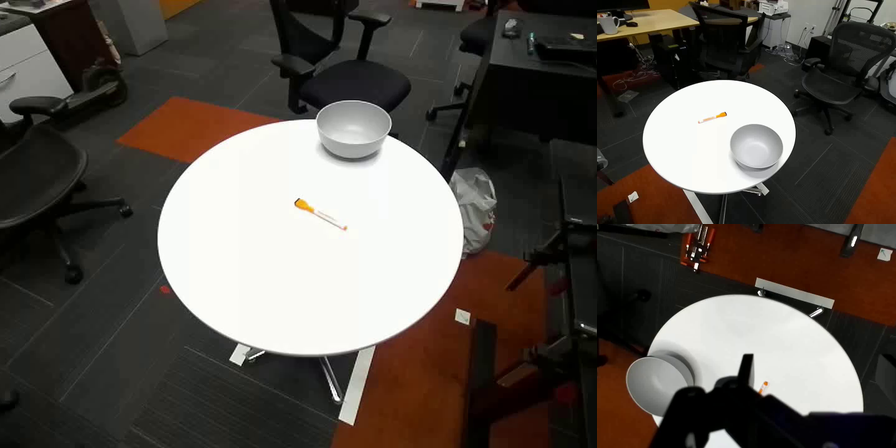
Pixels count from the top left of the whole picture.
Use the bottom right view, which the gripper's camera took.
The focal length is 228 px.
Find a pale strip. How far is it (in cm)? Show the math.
Pixel: (795, 293)
Edge pixels: (755, 282), (832, 304)
Apparent span = sqrt((832 - 755)**2 + (304 - 282)**2) = 80 px
True span ~ 45.8 cm
Depth = focal length * true span / apparent span = 228 * 45.8 / 80 = 130.5 cm
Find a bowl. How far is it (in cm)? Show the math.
Pixel: (655, 384)
Edge pixels: (635, 402), (671, 364)
Apparent span = sqrt((671 - 635)**2 + (402 - 364)**2) = 52 px
True span ~ 12.8 cm
Depth = focal length * true span / apparent span = 228 * 12.8 / 52 = 56.1 cm
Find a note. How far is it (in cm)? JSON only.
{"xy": [885, 254], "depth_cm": 117.0}
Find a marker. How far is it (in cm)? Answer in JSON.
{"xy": [763, 387], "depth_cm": 59.2}
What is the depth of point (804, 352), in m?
0.545
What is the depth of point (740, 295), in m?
0.526
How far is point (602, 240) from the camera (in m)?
1.410
